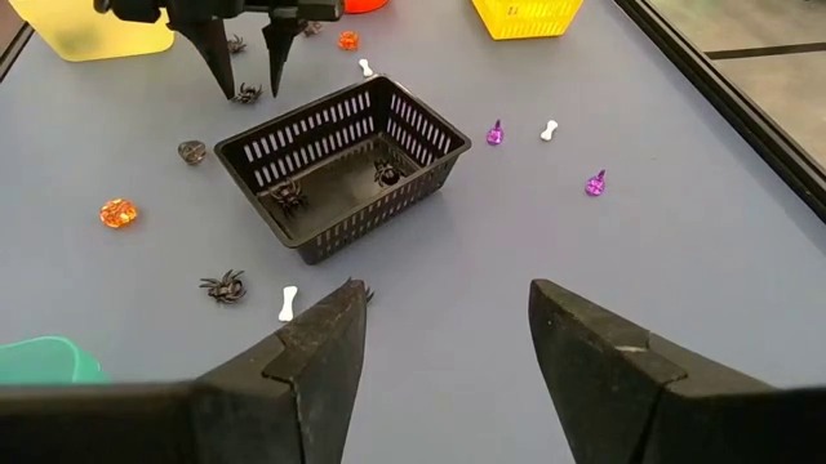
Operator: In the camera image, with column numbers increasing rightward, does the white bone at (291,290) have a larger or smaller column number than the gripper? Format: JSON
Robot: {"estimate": "smaller"}
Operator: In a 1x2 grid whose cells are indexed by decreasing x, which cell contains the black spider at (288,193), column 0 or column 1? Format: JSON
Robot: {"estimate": "column 1"}
